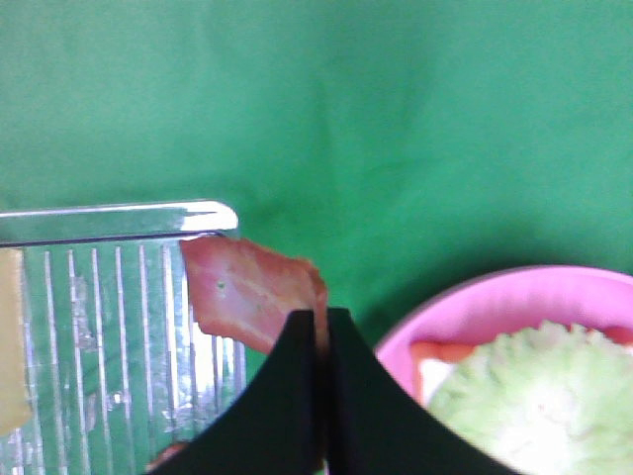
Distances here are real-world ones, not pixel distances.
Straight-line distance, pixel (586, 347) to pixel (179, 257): 0.198 m.
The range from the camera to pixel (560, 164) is 0.252 m.
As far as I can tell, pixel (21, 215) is 0.234 m from the camera.
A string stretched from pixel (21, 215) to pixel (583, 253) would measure 0.281 m.
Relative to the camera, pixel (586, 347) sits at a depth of 0.230 m.
